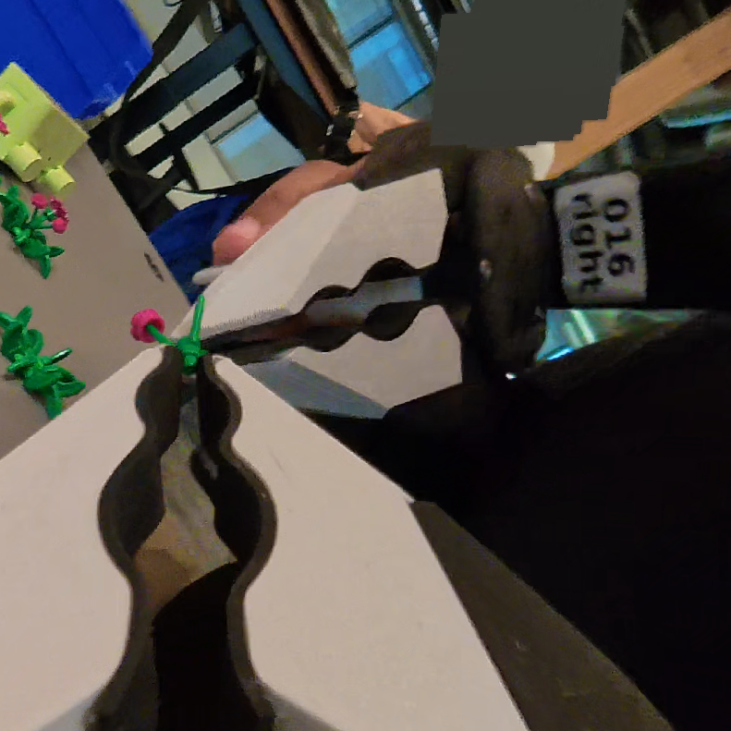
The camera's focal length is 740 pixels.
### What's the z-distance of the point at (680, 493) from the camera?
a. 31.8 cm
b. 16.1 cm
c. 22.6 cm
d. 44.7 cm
a

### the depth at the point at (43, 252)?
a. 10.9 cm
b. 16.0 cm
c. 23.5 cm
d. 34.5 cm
d

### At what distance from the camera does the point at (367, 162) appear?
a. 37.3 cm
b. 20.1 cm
b

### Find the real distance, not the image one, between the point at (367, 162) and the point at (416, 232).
2.4 cm

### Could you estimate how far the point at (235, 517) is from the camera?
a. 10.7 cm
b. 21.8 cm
a

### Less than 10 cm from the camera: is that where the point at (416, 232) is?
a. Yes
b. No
b

